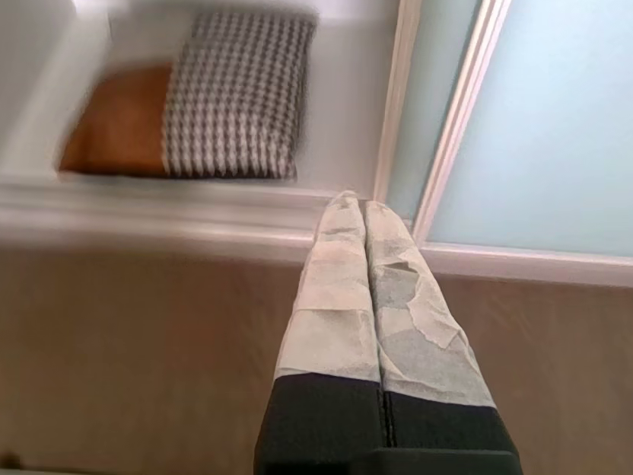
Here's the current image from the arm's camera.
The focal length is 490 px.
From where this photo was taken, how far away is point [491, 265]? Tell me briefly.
Point [491, 265] appears at a camera distance of 88.0 cm.
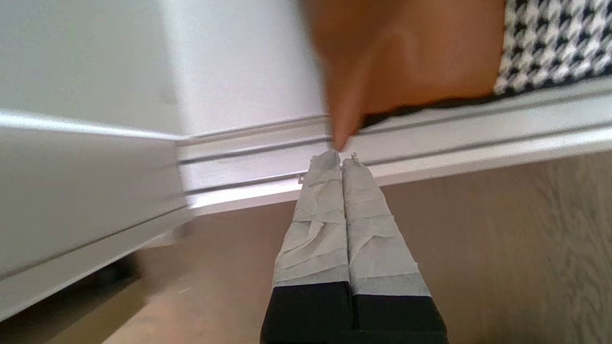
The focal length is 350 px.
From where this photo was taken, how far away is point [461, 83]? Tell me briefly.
Point [461, 83] appears at a camera distance of 37.2 cm.
